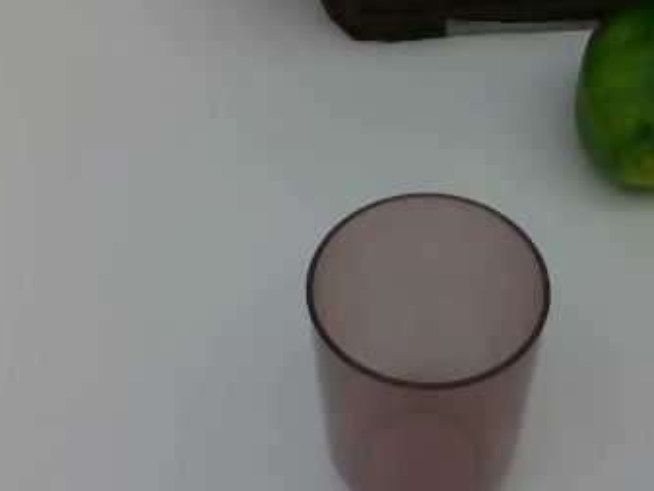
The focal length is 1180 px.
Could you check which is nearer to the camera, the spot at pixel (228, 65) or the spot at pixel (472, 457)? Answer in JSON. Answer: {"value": "spot at pixel (472, 457)"}
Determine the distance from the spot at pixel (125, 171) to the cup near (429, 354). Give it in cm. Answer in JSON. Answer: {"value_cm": 18.1}
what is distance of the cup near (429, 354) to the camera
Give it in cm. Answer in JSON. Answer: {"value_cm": 38.7}
